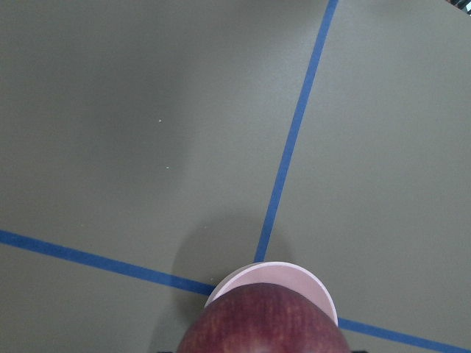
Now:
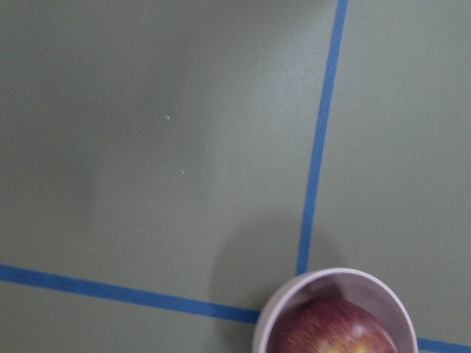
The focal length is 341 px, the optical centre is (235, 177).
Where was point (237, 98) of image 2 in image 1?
[221, 106]
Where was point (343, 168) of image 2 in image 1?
[306, 175]
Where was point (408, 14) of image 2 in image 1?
[382, 45]
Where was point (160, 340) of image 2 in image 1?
[133, 303]
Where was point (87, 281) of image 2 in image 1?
[77, 249]
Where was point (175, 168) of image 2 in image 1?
[161, 162]
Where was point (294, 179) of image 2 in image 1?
[262, 181]
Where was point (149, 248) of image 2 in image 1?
[131, 227]
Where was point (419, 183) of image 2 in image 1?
[371, 195]
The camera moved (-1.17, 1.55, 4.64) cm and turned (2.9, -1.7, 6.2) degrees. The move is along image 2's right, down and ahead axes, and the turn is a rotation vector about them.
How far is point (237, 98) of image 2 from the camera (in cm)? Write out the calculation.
In image 1: (221, 106)
Lens distortion: small
With the camera's turn undone = (221, 106) rotated by (-2.9, 1.7, -6.2) degrees = (225, 125)
Disparity in y = 125 - 98 = 27 px
Pixels from centre = 125 - 177 = -52 px
Depth = (focal length * move down - pixels from centre * move ahead) / disparity = (341 * 1.55 - (-52) * 4.64) / 27 = (528.55 - (-241.28)) / 27 = 769.83 / 27 = 28.5 cm
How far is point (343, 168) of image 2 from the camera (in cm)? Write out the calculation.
In image 1: (306, 175)
Lens distortion: small
With the camera's turn undone = (306, 175) rotated by (-2.9, 1.7, -6.2) degrees = (317, 184)
Disparity in x = 317 - 343 = -26 px
Pixels from centre = 317 - 235 = 82 px
Depth = (focal length * move right - pixels from centre * move ahead) / disparity = (341 * (-1.17) - 82 * 4.64) / (-26) = (-398.97 - 380.48) / (-26) = -779.45 / (-26) = 30.0 cm
